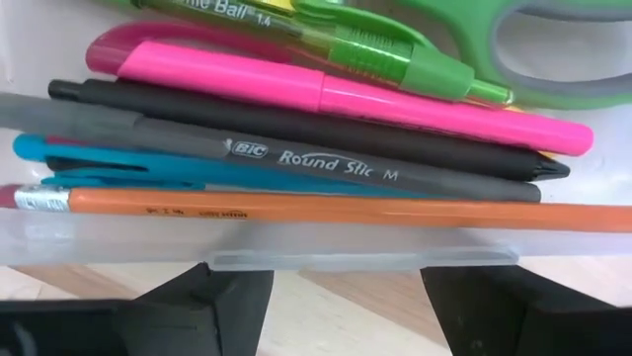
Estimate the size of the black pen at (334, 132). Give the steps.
Physical size: about 13.4 cm
Edges: (49, 84), (569, 173)
Size in the image = sqrt((569 - 49)^2 + (173 - 84)^2) = 528 px
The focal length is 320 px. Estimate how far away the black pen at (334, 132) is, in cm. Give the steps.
Depth = focal length * physical size / size in the image = 320 * 13.4 / 528 = 8.1 cm
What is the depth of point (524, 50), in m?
0.102
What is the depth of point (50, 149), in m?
0.075
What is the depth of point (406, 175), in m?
0.078
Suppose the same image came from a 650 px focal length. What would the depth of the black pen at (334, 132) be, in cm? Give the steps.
Depth = focal length * physical size / size in the image = 650 * 13.4 / 528 = 16.5 cm
